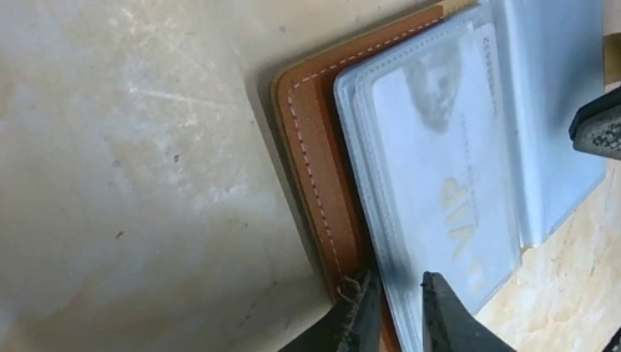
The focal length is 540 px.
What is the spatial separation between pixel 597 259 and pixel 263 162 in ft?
0.697

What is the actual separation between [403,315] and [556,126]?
95 millimetres

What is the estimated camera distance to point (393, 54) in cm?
13.6

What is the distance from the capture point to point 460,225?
0.164 m

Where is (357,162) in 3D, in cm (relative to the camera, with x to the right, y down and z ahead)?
(1.2, -0.3, 13.5)

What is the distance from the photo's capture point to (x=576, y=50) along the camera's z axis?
0.191 metres

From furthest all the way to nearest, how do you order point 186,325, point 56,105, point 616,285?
point 616,285, point 186,325, point 56,105

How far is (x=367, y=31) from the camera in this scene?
0.140 meters

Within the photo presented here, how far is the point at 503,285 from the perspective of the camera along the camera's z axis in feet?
0.665

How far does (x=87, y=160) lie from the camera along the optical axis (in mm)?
104

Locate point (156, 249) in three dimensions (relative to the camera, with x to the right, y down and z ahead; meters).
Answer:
(-0.031, 0.015, 0.114)

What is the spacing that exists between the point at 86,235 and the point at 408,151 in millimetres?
79

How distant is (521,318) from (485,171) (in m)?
0.085

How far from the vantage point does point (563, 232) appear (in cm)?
22.9

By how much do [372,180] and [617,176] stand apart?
0.611 feet

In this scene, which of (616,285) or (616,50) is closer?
(616,50)

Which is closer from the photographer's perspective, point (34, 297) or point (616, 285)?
point (34, 297)

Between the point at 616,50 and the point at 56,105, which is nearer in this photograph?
the point at 56,105

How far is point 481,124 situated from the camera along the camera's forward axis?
0.538ft

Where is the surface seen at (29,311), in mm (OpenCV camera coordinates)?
(-49, 24, 102)

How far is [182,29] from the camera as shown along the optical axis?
0.112 metres

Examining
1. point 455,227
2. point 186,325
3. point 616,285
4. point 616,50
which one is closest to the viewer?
point 186,325

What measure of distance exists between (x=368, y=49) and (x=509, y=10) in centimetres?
5.6
